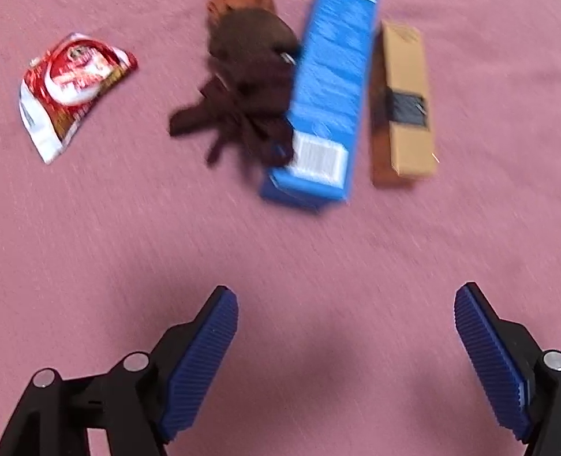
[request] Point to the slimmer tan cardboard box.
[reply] (402, 101)
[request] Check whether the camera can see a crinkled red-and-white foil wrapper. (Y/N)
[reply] Y
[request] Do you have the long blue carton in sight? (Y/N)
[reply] Y
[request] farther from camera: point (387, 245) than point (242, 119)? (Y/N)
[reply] Y
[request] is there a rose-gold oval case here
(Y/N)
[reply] N
